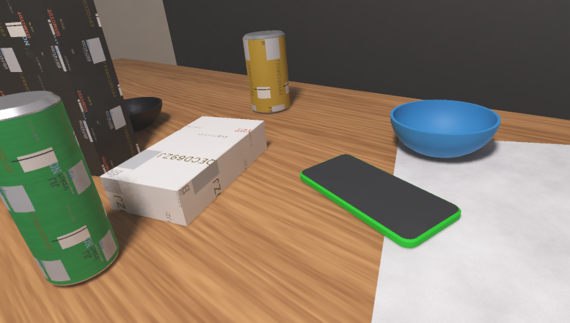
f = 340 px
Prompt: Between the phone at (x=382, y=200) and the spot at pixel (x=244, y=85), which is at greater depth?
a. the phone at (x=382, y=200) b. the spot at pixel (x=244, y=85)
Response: b

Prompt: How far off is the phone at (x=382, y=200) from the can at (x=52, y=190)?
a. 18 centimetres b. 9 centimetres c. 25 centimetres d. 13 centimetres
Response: c

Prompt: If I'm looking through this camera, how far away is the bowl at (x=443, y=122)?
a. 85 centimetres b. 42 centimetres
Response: b

